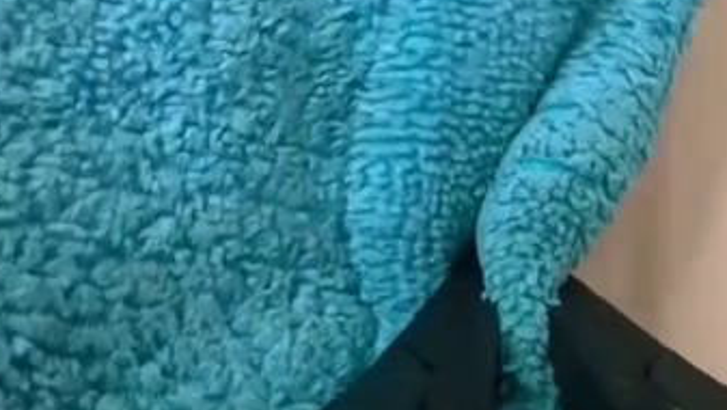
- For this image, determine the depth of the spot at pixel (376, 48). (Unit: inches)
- 4.4in.
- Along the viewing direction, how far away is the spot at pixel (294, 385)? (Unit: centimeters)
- 10.3cm.
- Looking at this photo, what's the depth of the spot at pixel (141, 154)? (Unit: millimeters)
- 103mm.
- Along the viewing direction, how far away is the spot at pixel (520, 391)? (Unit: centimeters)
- 8.3cm.
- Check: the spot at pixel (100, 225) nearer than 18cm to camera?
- Yes.
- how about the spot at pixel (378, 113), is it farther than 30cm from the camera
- No.
